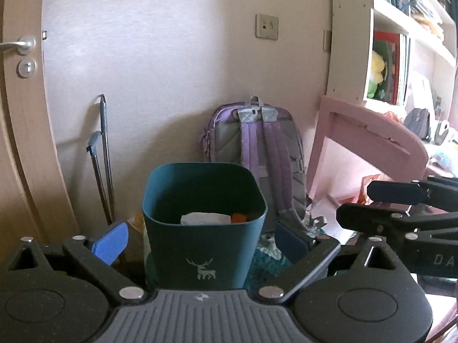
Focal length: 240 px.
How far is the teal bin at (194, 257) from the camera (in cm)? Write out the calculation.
Actual size ≈ 19.2 cm
Edges: (146, 226), (262, 226)
Apparent size = 262 - 146 = 116 px
Depth = focal length × actual size / apparent size = 240 × 19.2 / 116 = 39.7 cm
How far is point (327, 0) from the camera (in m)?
0.633
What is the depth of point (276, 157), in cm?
68.6
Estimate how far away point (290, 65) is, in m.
0.730
